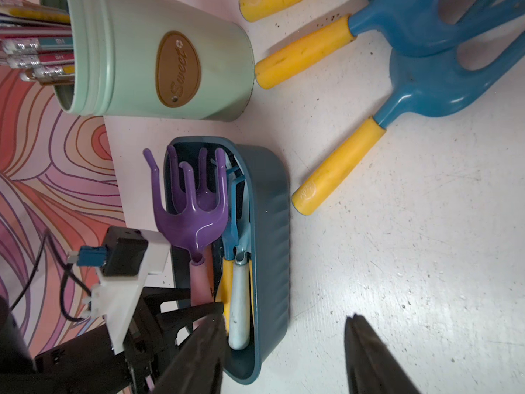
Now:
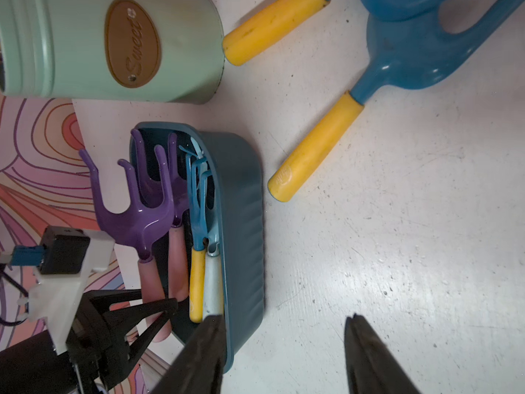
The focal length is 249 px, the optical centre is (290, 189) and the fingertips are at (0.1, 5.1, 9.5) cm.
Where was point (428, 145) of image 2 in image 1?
[446, 167]
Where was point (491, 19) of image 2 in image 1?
[507, 58]
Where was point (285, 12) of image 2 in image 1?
[315, 45]
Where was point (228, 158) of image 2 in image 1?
[263, 170]
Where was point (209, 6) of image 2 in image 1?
[242, 36]
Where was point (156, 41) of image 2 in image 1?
[197, 68]
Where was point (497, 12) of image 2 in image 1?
[511, 54]
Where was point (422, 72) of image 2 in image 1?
[441, 102]
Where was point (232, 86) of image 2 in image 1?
[259, 107]
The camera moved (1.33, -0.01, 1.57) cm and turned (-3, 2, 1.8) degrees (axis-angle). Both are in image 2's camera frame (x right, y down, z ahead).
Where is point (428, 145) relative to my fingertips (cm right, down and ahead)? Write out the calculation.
Match in image 1: (446, 167)
Lens distortion: small
Corrected for the turn = (446, 167) rotated by (3, -2, -1.8) degrees = (434, 150)
Disparity in x = 434 - 428 = 6 px, too small to triangulate
Estimated depth ~ 15.9 cm
Right of the camera ~ 8.9 cm
Down from the camera ~ -2.6 cm
From the fingertips = (right, down, depth) - fingertips = (8.9, -2.6, 15.9) - (0.1, 5.1, 9.5) = (8.8, -7.7, 6.4) cm
Between the fingers? no
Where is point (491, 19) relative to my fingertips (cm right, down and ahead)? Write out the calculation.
Match in image 1: (507, 58)
Lens distortion: small
Corrected for the turn = (507, 58) rotated by (3, -2, -1.8) degrees = (494, 38)
Disparity in y = 38 - 19 = 19 px
Pixels from centre = 38 - 189 = -151 px
Depth = (focal length * move down - pixels from centre * move ahead) / disparity = (249 * (-0.01) - (-151) * 1.57) / 19 = (-2.49 - (-237.07)) / 19 = 234.58 / 19 = 12.3 cm
Right of the camera ~ 10.0 cm
Down from the camera ~ -7.8 cm
From the fingertips = (right, down, depth) - fingertips = (10.0, -7.8, 12.3) - (0.1, 5.1, 9.5) = (9.9, -12.9, 2.8) cm
Between the fingers? no
